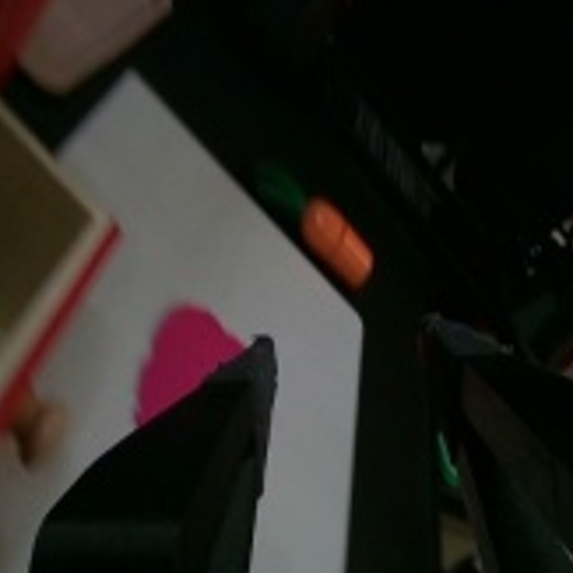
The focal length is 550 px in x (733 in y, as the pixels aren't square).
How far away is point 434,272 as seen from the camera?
2.235 ft

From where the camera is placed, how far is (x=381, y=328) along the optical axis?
547 millimetres

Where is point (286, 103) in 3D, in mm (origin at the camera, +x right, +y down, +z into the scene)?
(1, -150, 601)

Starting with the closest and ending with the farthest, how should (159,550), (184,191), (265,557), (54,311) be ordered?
(159,550)
(54,311)
(265,557)
(184,191)

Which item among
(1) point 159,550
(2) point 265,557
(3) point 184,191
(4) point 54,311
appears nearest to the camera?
(1) point 159,550

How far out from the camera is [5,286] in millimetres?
272

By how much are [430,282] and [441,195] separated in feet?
0.392

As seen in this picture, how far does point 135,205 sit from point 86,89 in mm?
77

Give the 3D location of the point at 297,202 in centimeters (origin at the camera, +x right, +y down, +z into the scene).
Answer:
(1.1, -5.8, 50.6)

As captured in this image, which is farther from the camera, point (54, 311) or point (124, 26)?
point (124, 26)

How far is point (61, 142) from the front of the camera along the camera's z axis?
14.72 inches

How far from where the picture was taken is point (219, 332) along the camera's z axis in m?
0.398

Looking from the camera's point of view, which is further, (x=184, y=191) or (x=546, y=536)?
(x=184, y=191)

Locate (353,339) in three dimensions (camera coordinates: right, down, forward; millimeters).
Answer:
(62, 36, 507)

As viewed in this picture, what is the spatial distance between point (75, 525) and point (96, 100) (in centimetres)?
37.5

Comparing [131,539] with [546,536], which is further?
[546,536]

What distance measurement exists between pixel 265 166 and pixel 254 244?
65 millimetres

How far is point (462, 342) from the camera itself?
12.1 centimetres

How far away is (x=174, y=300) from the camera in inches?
15.06

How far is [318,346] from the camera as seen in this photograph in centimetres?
46.9

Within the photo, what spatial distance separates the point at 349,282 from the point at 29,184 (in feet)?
1.098

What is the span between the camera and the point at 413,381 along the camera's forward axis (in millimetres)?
545

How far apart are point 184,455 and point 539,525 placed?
0.232 ft
